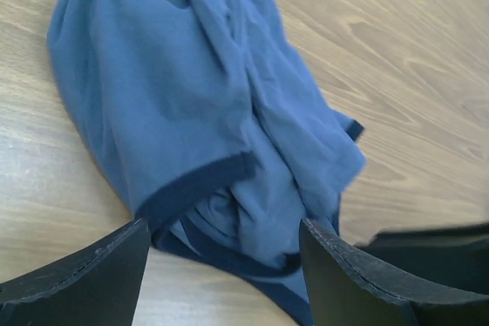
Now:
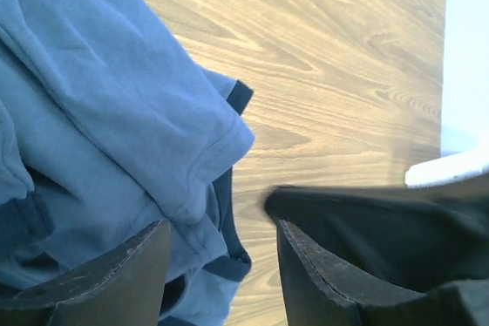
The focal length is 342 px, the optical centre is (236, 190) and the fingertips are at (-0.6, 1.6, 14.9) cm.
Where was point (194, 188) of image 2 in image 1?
[329, 188]
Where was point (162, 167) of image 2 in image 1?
[310, 164]
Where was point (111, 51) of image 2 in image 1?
[285, 85]
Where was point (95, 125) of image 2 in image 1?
[274, 126]
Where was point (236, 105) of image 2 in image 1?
[352, 137]
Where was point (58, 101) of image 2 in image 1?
[258, 108]
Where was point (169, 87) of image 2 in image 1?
[312, 115]
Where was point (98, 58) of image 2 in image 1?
[279, 87]
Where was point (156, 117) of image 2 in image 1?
[307, 129]
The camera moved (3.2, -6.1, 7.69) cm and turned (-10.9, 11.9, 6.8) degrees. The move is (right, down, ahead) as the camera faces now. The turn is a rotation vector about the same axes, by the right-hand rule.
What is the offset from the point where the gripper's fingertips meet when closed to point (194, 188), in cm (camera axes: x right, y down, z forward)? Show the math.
Same point in image 1: (329, 188)
Lens distortion: small
Without the rotation = (329, 188) rotated by (10.9, -11.9, -6.8) degrees = (252, 116)
Shift in y = 116 - 188 = -72 px
Pixels from centre = 116 - 190 = -74 px
Depth = (focal length × move down - pixels from centre × move ahead) / shift = (342 × (-6.1) - (-74) × 7.69) / (-72) = (-2086.2 - (-569.06)) / (-72) = -1517.14 / (-72) = 21.1 cm
Right of the camera = (x - centre x) × depth / focal length = (194 - 236) × 21.1 / 342 = -2.6 cm
Down from the camera = (y - centre y) × depth / focal length = (188 - 190) × 21.1 / 342 = -0.1 cm
Offset = (right, down, depth) - fingertips = (-2.6, -0.1, 21.1) - (-0.6, 1.6, 14.9) = (-2.0, -1.7, 6.2) cm
Is that point where the fingertips would close? no
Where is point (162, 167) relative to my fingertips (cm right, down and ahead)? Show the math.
Same point in image 1: (310, 164)
Lens distortion: small
Without the rotation = (310, 164) rotated by (10.9, -11.9, -6.8) degrees = (232, 93)
Shift in y = 93 - 167 = -74 px
Pixels from centre = 93 - 190 = -97 px
Depth = (focal length × move down - pixels from centre × move ahead) / shift = (342 × (-6.1) - (-97) × 7.69) / (-74) = (-2086.2 - (-745.93)) / (-74) = -1340.27 / (-74) = 18.1 cm
Right of the camera = (x - centre x) × depth / focal length = (162 - 236) × 18.1 / 342 = -3.9 cm
Down from the camera = (y - centre y) × depth / focal length = (167 - 190) × 18.1 / 342 = -1.2 cm
Offset = (right, down, depth) - fingertips = (-3.9, -1.2, 18.1) - (-0.6, 1.6, 14.9) = (-3.3, -2.8, 3.2) cm
Is that point where the fingertips would close? no
